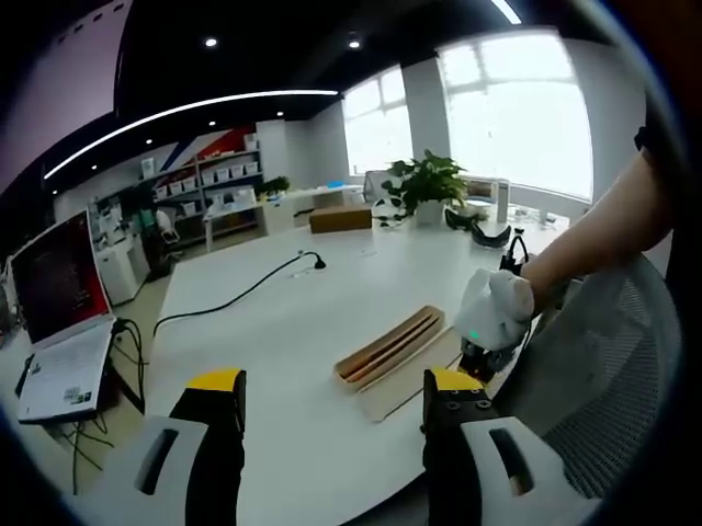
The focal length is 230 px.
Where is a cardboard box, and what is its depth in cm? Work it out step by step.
Pixel: (352, 216)
Opposite edges: (309, 221), (371, 215)
Apparent size = √((371 − 309)² + (221 − 215)²) = 62 px
Actual size ≈ 30.3 cm
Depth = focal length × actual size / apparent size = 230 × 30.3 / 62 = 112.4 cm
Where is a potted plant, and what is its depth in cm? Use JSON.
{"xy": [430, 185], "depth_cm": 100.6}
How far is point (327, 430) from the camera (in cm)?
25.2
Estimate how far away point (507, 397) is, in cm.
23.6
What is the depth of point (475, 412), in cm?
6.5
